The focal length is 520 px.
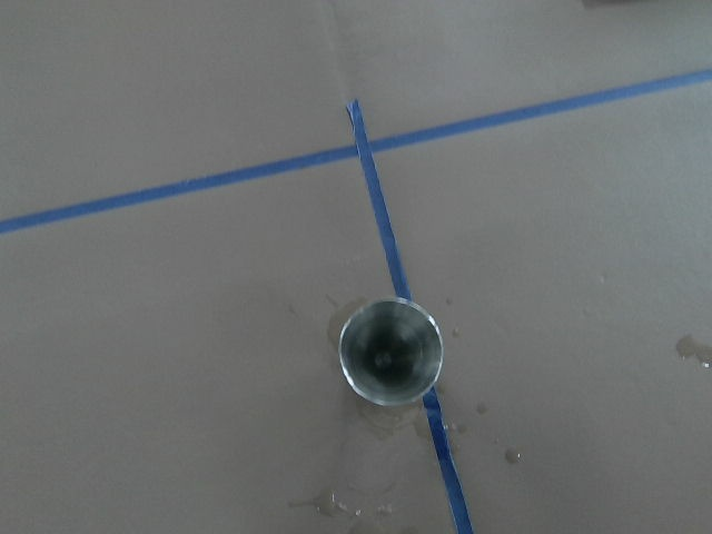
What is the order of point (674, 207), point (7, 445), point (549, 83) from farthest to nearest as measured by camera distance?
point (549, 83) → point (674, 207) → point (7, 445)

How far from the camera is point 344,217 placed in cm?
37.7

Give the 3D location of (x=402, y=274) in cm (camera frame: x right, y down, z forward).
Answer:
(3.2, 0.3, 36.7)

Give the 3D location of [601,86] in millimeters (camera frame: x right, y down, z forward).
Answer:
(192, -144, 405)

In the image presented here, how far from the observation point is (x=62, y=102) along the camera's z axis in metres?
0.398

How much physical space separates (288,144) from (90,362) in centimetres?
20.8

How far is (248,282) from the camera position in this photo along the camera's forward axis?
0.364m

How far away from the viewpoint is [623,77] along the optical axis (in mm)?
407

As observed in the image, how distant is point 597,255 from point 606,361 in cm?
7.5

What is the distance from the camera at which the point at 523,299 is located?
0.362 metres

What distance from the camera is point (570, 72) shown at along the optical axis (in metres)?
0.407

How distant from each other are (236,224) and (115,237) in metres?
0.087

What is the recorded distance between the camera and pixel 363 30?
416 millimetres

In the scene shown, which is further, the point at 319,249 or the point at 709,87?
the point at 709,87

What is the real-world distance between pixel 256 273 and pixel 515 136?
0.721 feet

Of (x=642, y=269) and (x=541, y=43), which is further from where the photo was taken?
(x=541, y=43)

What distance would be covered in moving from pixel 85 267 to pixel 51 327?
0.152 ft

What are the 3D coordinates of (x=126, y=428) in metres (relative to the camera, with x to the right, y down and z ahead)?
(-0.151, 0.105, 0.340)

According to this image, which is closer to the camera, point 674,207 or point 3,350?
point 3,350

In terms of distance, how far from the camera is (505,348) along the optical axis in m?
0.354

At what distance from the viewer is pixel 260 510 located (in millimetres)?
328

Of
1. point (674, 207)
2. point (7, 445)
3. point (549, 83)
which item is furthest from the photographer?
point (549, 83)

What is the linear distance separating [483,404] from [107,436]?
9.79 inches
